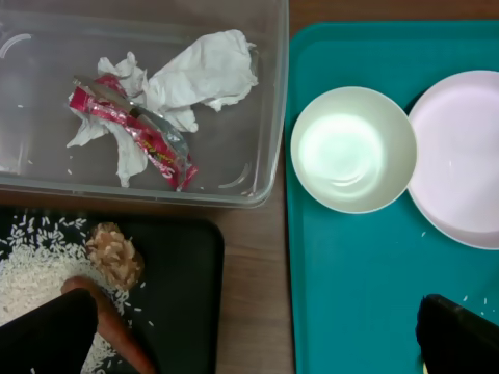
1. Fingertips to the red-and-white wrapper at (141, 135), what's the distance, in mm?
272mm
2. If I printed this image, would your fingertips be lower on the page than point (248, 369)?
no
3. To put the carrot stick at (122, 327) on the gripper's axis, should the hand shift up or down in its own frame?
down
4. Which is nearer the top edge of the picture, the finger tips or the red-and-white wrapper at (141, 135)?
the red-and-white wrapper at (141, 135)
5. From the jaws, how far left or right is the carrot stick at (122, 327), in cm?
left by 13.0cm
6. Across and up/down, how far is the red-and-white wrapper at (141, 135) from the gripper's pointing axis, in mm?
left by 113mm, down by 26mm
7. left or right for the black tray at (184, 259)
left
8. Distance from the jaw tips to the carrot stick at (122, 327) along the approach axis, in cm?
15.8cm
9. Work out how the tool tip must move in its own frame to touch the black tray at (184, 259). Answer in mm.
left by 75mm, down by 144mm, forward by 206mm
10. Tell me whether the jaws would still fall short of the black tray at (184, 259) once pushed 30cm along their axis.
no
